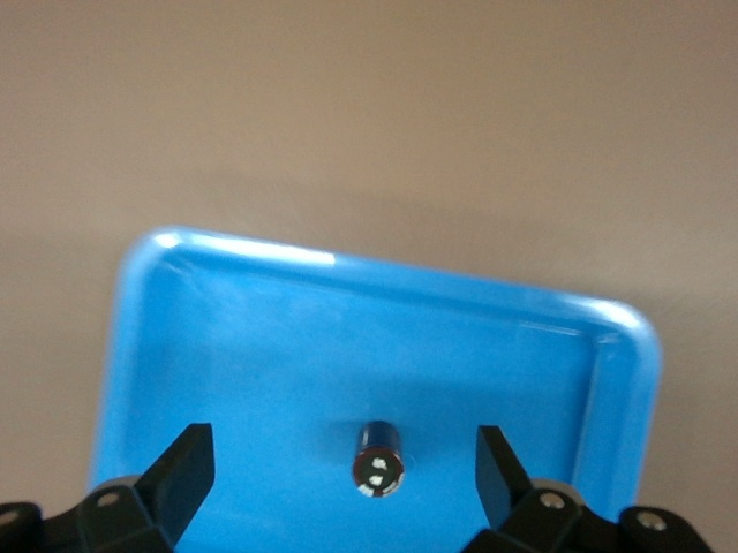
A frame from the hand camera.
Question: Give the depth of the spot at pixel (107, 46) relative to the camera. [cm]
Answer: Looks like 29.5 cm.

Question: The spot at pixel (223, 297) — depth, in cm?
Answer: The spot at pixel (223, 297) sits about 29.9 cm away.

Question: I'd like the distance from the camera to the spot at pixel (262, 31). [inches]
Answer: The spot at pixel (262, 31) sits about 11.5 in away.

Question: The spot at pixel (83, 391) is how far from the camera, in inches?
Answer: Maybe 12.1 in.

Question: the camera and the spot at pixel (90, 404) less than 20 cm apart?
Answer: No.

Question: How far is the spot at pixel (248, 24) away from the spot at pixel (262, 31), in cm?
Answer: roughly 1.0 cm

